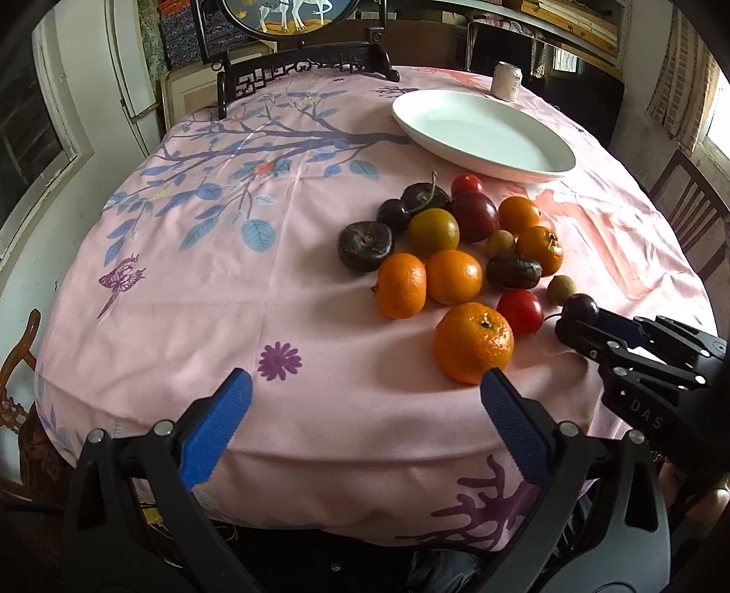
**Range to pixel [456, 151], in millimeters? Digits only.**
236

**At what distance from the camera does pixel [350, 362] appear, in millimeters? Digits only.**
158

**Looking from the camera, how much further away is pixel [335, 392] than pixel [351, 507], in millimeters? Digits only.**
37

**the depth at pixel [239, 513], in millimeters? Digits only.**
104

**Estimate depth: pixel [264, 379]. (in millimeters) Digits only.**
150

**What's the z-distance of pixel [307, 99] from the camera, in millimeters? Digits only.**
404

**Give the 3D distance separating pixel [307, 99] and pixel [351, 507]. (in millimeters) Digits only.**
539

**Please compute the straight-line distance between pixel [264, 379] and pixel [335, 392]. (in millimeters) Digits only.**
42

